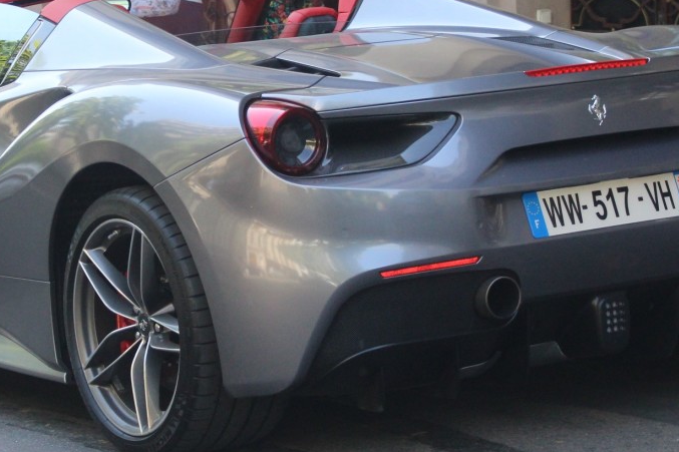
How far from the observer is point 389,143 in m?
4.48

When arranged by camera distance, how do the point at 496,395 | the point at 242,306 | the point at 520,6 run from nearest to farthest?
the point at 242,306, the point at 496,395, the point at 520,6

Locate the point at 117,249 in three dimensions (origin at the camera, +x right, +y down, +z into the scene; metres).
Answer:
(-0.58, 0.06, 4.83)

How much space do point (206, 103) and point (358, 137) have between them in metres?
0.39

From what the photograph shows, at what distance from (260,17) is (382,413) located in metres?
1.34

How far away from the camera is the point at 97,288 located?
15.8 feet

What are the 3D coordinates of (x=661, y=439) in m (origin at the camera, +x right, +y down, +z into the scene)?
(0.83, 0.55, 4.84)

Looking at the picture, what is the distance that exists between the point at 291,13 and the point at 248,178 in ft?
4.44

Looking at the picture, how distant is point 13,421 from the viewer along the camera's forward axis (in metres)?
5.32

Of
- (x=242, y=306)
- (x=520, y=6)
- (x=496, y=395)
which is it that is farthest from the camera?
(x=520, y=6)

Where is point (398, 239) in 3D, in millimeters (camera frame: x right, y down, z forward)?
(139, 30, 4342)

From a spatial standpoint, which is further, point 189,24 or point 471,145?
point 189,24

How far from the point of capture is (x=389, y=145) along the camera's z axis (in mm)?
4478

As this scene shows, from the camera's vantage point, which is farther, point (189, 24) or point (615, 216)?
point (189, 24)

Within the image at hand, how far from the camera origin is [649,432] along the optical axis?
4913mm

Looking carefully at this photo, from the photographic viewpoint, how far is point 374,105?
174 inches

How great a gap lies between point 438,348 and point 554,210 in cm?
44

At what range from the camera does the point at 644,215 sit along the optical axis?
15.3ft

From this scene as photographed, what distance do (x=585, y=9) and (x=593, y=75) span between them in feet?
27.4

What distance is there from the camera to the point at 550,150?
181 inches

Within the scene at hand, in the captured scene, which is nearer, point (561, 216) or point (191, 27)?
point (561, 216)

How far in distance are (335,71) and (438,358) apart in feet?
2.53

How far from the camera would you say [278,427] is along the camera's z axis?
510cm
